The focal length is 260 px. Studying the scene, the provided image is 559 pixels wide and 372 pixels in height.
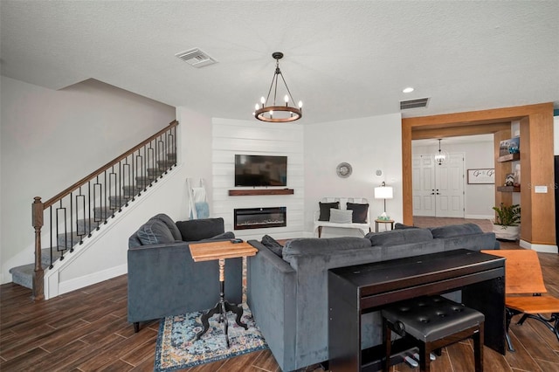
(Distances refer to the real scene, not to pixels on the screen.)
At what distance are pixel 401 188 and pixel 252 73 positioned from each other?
3.94 meters

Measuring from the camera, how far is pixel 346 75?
11.8 ft

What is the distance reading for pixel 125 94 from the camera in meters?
5.21

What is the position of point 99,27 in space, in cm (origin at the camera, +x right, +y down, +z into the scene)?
(-168, -147, 243)

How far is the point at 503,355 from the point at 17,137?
19.9ft

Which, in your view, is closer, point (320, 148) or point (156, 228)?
point (156, 228)

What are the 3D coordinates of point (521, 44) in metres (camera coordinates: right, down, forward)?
(2.62, -1.53, 2.83)

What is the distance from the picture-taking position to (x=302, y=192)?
258 inches

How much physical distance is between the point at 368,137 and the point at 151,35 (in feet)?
15.3

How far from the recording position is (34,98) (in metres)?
3.92

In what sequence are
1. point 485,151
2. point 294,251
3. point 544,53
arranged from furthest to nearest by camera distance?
point 485,151, point 544,53, point 294,251

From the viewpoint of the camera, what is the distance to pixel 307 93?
4281mm

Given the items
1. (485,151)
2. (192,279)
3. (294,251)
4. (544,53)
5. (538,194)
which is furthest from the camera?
(485,151)

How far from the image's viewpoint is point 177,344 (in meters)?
2.17

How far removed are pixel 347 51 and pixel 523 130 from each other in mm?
4775

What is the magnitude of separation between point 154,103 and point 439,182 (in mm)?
9841

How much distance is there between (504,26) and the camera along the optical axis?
2.48 meters

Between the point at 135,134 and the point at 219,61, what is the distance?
3.24 m

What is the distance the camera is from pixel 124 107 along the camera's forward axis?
5.20 m

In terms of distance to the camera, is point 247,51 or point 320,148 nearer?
point 247,51

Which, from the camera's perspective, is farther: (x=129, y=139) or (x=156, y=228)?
(x=129, y=139)

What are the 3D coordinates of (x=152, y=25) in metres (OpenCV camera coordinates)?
(-1.17, -1.48, 2.41)

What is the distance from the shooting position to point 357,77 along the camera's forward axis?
3.66 metres
